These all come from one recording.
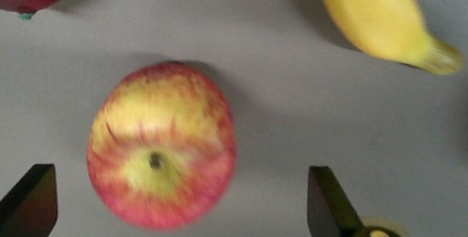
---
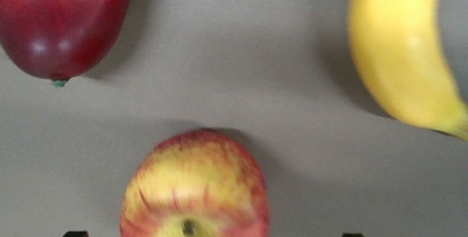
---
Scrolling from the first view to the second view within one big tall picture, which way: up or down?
Up
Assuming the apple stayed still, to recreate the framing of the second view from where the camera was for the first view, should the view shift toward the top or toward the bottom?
Toward the top
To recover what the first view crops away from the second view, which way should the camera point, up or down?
Up
